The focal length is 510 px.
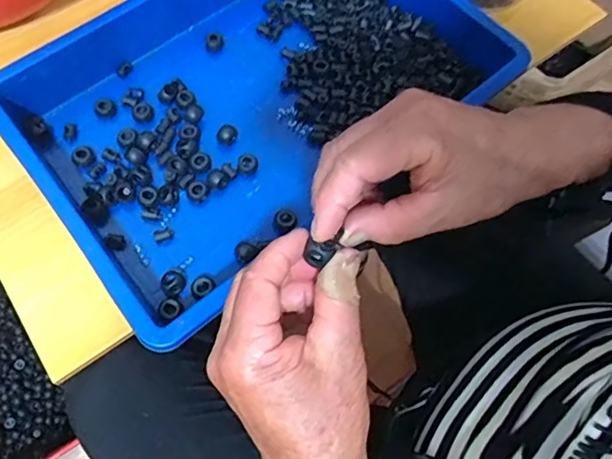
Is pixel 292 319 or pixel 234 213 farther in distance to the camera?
pixel 234 213

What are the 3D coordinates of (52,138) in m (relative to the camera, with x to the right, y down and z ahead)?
(-0.212, -0.076, 0.396)

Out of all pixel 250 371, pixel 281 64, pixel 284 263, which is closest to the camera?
pixel 250 371

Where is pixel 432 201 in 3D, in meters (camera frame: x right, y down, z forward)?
(0.059, -0.014, 0.258)

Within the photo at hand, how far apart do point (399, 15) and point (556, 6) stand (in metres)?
0.17

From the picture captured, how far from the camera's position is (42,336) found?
1.157ft

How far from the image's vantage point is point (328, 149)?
268mm

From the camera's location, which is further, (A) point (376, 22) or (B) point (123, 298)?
(A) point (376, 22)

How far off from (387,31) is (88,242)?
1.038ft

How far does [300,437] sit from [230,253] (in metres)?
0.17

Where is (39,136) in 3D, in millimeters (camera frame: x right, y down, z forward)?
(-221, -76, 392)

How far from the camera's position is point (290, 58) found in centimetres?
45.5

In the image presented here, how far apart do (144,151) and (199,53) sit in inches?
4.49

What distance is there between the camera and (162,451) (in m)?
0.36

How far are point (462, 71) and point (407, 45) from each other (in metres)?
0.05

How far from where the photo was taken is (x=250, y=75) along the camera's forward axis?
17.65 inches

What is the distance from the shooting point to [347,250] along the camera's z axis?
277mm

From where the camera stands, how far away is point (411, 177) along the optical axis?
0.26 meters

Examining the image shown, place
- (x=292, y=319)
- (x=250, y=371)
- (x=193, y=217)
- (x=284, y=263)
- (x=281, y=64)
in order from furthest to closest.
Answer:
(x=281, y=64) > (x=193, y=217) > (x=292, y=319) > (x=284, y=263) > (x=250, y=371)

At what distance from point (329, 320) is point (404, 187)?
77 mm

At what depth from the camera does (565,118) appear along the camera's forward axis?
0.28 m

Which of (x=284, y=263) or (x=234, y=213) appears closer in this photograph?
(x=284, y=263)

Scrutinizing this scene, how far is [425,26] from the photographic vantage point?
0.47 metres
